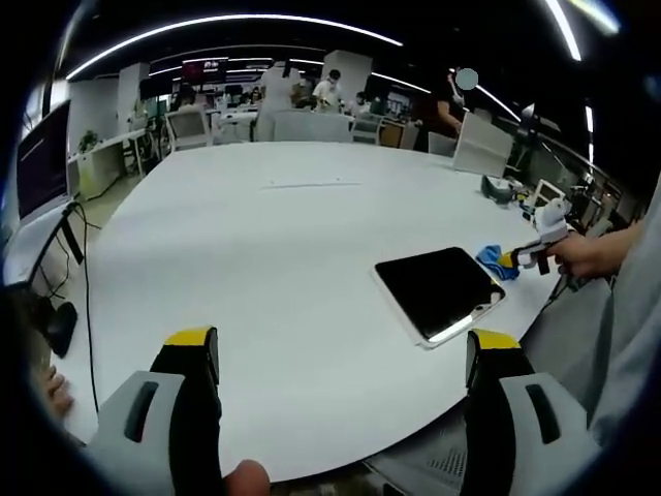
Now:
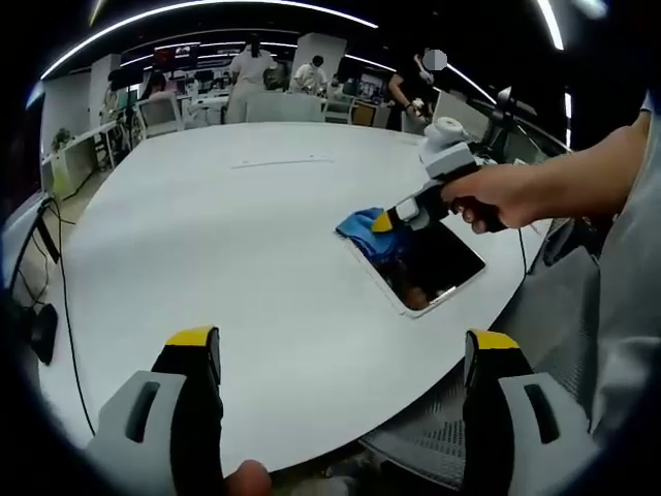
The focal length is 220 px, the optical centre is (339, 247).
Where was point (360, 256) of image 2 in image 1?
[382, 285]
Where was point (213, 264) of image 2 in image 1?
[237, 284]
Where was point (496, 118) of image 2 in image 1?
[521, 136]
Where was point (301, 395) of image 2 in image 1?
[311, 415]
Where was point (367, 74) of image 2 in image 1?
[394, 93]
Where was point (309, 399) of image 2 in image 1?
[319, 419]
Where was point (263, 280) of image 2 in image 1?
[285, 304]
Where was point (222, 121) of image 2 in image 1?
[251, 136]
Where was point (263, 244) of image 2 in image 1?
[288, 268]
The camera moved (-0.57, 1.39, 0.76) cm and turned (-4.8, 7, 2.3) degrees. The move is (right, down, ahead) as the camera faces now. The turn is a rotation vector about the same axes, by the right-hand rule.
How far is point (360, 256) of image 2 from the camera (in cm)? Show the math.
In image 1: (382, 285)
Lens distortion: small
Without the rotation = (382, 285) rotated by (4.8, -7, -2.3) degrees = (355, 265)
Disparity in y = 265 - 256 = 9 px, too small to triangulate
Depth: about 33.2 cm
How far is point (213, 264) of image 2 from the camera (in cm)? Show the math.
In image 1: (237, 284)
Lens distortion: too large to triangulate
Depth: about 27.6 cm
